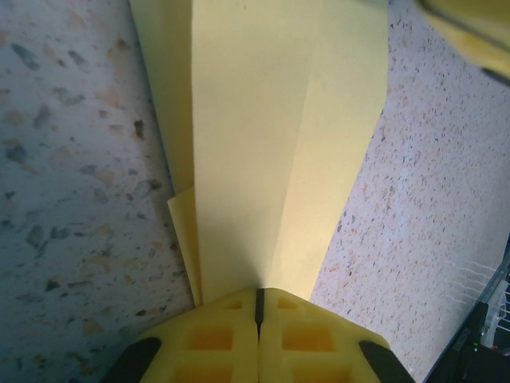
The distance from the fingertips to the paper near (288,76) is seven centimetres.
